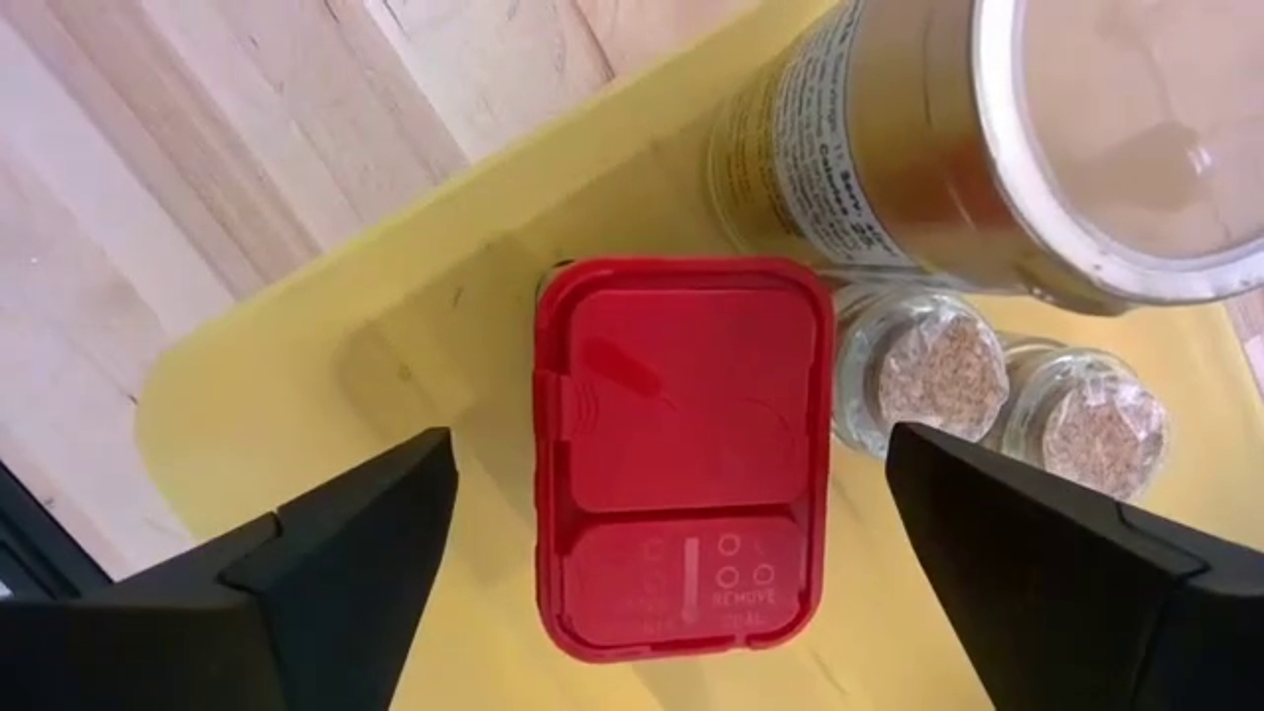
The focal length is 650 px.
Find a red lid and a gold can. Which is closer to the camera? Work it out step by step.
Red lid: at (680, 465), depth ≈ 9.9 cm
Gold can: at (988, 137), depth ≈ 6.8 cm
Depths: 6.8 < 9.9
Closer to the camera: gold can
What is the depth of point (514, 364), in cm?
17.6
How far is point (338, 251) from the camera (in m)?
0.17
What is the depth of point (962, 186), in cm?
7.4
